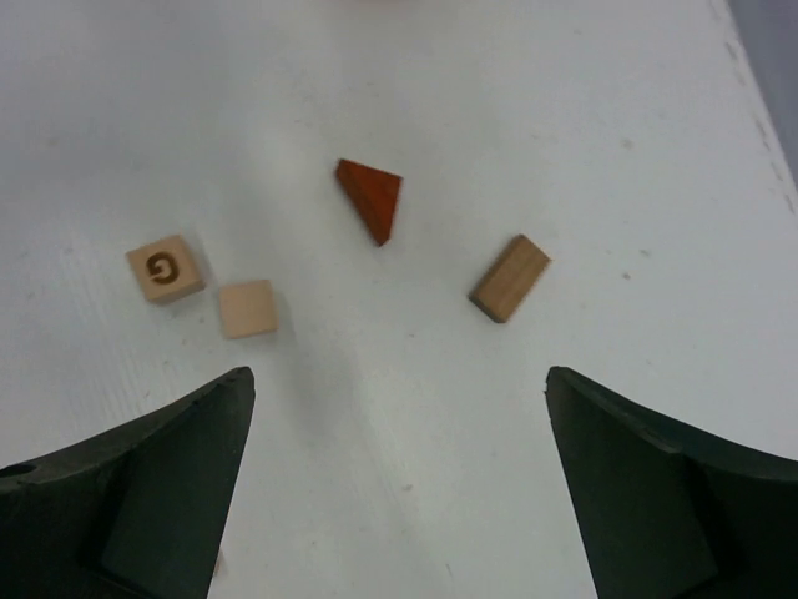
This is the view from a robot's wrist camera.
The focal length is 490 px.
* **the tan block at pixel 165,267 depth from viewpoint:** 264 millimeters
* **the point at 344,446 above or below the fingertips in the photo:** Below
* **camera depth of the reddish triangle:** 302 millimeters
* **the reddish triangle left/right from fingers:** Left by 22 millimeters
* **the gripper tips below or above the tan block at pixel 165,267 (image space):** Below
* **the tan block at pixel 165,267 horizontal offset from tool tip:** Left by 131 millimeters
